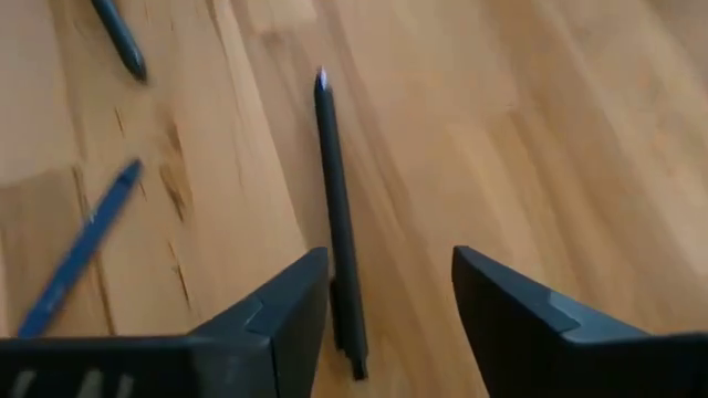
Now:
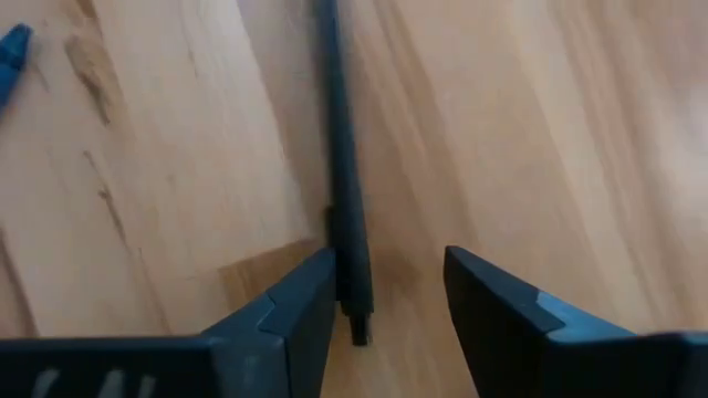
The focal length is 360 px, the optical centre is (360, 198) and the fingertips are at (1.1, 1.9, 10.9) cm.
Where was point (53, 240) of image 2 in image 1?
[140, 302]
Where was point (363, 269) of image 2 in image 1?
[357, 316]
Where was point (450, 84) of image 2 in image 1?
[419, 183]
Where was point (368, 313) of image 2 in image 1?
[365, 355]
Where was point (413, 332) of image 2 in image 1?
[398, 375]
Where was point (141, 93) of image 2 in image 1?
[205, 199]
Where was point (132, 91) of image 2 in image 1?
[200, 198]
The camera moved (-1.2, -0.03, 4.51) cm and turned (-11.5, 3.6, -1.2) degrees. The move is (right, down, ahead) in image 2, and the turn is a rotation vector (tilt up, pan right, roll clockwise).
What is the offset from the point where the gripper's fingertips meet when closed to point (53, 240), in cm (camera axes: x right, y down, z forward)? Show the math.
In image 1: (140, 302)
Lens distortion: small
Corrected for the turn = (140, 302) rotated by (11.5, -3.6, 1.2) degrees = (115, 225)
Shift in x = 115 - 53 = 62 px
Pixels from centre = 115 - 360 = -245 px
Depth = (focal length · move right - pixels from centre · move ahead) / shift = (360 · (-1.2) - (-245) · 4.51) / 62 = (-432 - (-1104.95)) / 62 = 672.95 / 62 = 10.9 cm
Right of the camera ≈ -9.5 cm
Down from the camera ≈ 1.3 cm
Offset = (right, down, depth) - fingertips = (-9.5, 1.3, 10.9) - (1.1, 1.9, 10.9) = (-10.6, -0.6, 0.0) cm
Between the fingers? no
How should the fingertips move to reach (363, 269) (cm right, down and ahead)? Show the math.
In image 1: (357, 316)
Lens distortion: small
Corrected for the turn = (357, 316) rotated by (11.5, -3.6, 1.2) degrees = (333, 240)
Shift in x = 333 - 363 = -30 px
Pixels from centre = 333 - 360 = -27 px
Depth = (focal length · move right - pixels from centre · move ahead) / shift = (360 · (-1.2) - (-27) · 4.51) / (-30) = (-432 - (-121.77)) / (-30) = -310.23 / (-30) = 10.3 cm
Right of the camera = (x - centre x) · depth / focal length = (363 - 360) · 10.3 / 360 = 0.1 cm
Down from the camera = (y - centre y) · depth / focal length = (269 - 198) · 10.3 / 360 = 2.0 cm
Offset = (right, down, depth) - fingertips = (0.1, 2.0, 10.3) - (1.1, 1.9, 10.9) = (-1.0, 0.1, -0.6) cm
Between the fingers? yes
